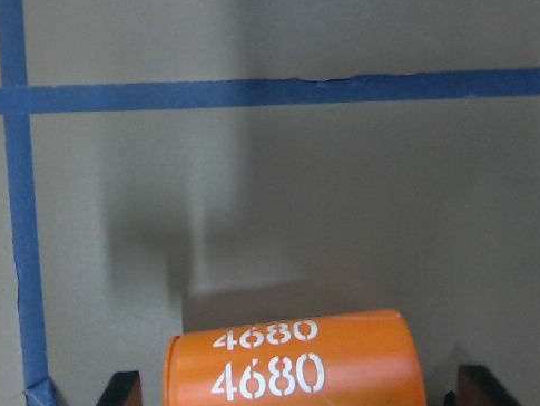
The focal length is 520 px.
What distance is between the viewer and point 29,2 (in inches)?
7.17

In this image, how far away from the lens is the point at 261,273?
0.642 feet

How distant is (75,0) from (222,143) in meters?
0.073

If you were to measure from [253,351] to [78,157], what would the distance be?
0.097 metres

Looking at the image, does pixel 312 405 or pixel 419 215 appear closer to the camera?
pixel 312 405

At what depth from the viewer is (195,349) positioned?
0.493ft

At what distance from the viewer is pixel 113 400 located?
127 mm

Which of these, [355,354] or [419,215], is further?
[419,215]

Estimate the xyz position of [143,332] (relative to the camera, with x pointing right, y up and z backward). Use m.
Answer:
(-0.048, -0.050, -0.197)

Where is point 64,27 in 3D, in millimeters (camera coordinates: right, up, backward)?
(-74, 63, -183)

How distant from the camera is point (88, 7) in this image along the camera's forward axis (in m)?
0.183

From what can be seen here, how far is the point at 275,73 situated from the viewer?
0.616ft

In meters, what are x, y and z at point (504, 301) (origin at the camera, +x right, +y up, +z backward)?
(0.089, -0.037, -0.198)

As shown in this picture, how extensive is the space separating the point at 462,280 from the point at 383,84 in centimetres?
7.9

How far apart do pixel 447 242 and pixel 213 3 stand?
0.123 m

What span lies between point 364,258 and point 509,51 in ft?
0.299

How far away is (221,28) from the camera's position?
186 mm

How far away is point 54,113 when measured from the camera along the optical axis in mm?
186

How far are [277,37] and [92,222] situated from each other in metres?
0.096

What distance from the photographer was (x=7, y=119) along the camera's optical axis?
0.608 ft

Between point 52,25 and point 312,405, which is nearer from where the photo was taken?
point 312,405
